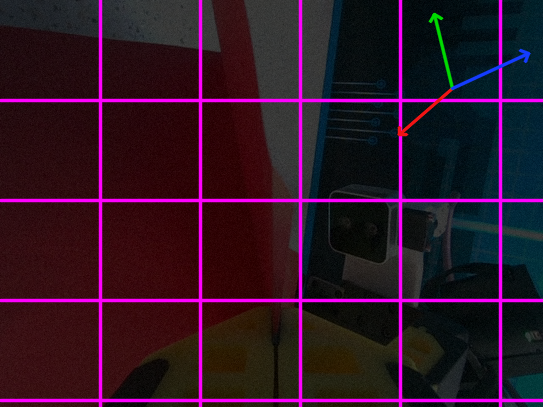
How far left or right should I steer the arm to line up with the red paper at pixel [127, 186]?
Left: 0.086 metres.
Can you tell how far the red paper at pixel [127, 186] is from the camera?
Around 0.189 metres.
